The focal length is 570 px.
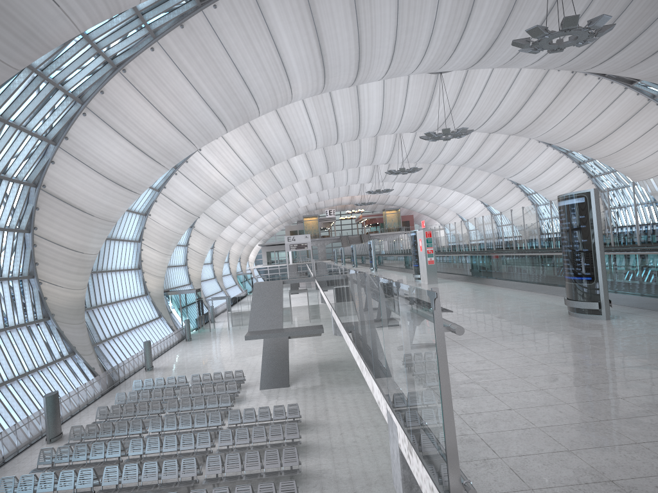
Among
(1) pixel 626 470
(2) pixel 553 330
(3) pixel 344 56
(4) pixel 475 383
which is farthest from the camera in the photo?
(3) pixel 344 56

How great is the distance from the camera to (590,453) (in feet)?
10.8

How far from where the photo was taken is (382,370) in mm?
4925

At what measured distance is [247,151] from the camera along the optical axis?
46216 millimetres

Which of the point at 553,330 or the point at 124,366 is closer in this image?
the point at 553,330

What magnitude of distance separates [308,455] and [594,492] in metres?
16.2

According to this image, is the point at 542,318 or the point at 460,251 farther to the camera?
the point at 460,251

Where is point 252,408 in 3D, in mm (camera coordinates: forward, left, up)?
(20909, 2818, -5953)

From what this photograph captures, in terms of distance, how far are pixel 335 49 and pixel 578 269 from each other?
23.2 metres

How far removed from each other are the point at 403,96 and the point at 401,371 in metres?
43.7

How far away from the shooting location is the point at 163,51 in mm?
25274

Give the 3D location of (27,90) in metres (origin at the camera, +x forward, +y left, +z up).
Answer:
(21.60, 11.41, 5.93)

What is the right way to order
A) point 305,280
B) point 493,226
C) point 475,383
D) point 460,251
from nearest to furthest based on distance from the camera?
1. point 475,383
2. point 493,226
3. point 460,251
4. point 305,280

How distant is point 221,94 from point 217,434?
16584mm

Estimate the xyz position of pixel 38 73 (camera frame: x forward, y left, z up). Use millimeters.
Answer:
(21105, 10769, 6414)

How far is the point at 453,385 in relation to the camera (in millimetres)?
5136

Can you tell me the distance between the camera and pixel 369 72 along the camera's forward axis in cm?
3265

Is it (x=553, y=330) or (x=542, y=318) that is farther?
(x=542, y=318)

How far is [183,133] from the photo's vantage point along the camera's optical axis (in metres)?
30.0

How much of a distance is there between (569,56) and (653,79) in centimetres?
714

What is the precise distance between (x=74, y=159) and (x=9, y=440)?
12.9m

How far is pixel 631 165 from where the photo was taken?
169ft

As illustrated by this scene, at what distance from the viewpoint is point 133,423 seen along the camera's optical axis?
20.6 m
